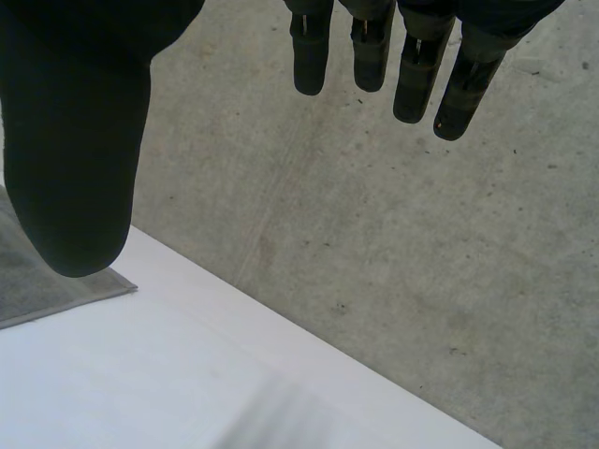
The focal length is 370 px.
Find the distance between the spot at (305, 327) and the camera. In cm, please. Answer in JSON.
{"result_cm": 70.8}
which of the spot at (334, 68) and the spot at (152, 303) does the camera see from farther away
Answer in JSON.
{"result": "spot at (334, 68)"}
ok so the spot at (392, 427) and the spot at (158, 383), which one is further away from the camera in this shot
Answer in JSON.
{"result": "spot at (392, 427)"}
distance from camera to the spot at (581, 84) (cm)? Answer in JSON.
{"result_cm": 54.7}
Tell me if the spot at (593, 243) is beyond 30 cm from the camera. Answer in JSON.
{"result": true}
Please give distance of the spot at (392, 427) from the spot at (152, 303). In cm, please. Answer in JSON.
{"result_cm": 39.8}
